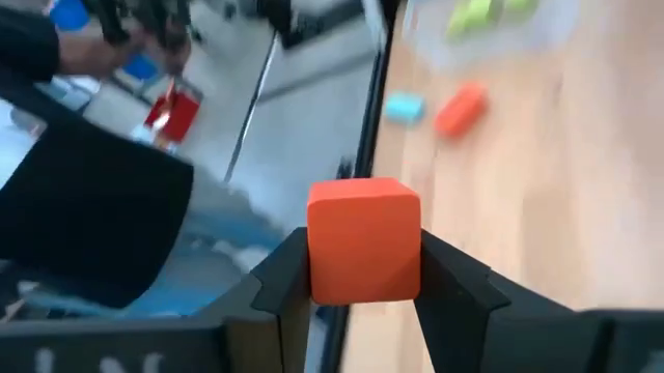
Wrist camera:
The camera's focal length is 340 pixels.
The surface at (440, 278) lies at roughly 3 inches from the camera.
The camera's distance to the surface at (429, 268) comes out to 3 inches.
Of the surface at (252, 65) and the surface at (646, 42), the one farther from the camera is the surface at (252, 65).
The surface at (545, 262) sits 12 inches from the camera.
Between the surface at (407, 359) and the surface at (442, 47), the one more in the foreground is the surface at (407, 359).
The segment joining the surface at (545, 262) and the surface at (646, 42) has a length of 10 inches.
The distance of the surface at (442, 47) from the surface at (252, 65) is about 112 inches.
